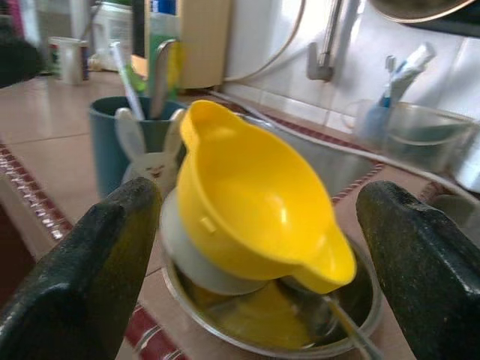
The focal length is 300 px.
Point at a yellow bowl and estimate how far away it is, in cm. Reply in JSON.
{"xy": [257, 211], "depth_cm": 22.4}
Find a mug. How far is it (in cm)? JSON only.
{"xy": [69, 52], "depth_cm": 65.3}
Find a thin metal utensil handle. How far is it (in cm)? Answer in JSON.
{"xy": [362, 343], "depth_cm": 15.8}
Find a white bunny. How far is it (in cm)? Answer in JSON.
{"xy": [157, 166], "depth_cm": 23.2}
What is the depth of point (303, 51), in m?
0.665
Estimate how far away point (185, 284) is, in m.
0.201
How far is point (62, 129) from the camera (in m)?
0.440
